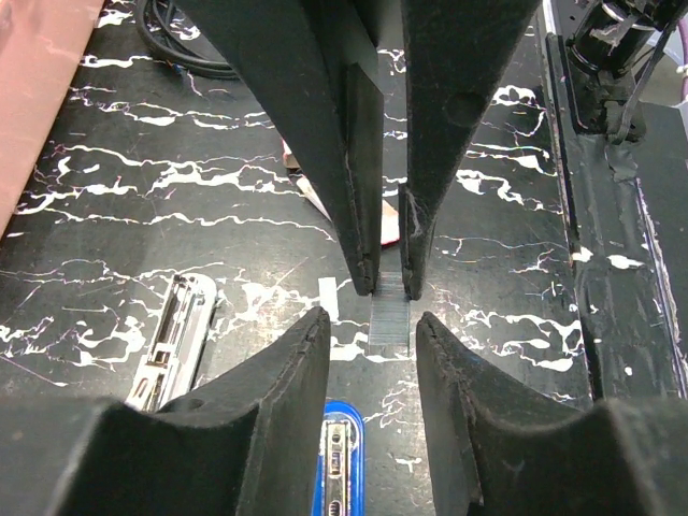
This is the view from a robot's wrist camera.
(1) What's the distance from my viewpoint to point [342, 171] in m? Answer in JSON.
Solution: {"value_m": 0.110}
(2) Answer this for the image: point [592, 167] closer to the camera than point [603, 491]? Answer in JSON.
Solution: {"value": false}
(3) Say the depth of point [667, 181]. Answer in m. Answer in JSON.
Solution: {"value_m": 0.400}
(4) Is the camera closer to point [674, 122] than to point [221, 458]? Answer in JSON.
Solution: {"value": false}
(5) Along the viewing direction, how far away is point [658, 374] in m? Answer in JSON.
Solution: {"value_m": 0.324}
(6) Estimate how far point [674, 122] lies from point [342, 171] in the physical scene. Answer in m. Answer in JSON.
Solution: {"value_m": 0.473}
(7) Tell me how far it is between point [221, 458] and point [592, 167]. Answer in m. Answer in JSON.
Solution: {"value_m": 0.437}
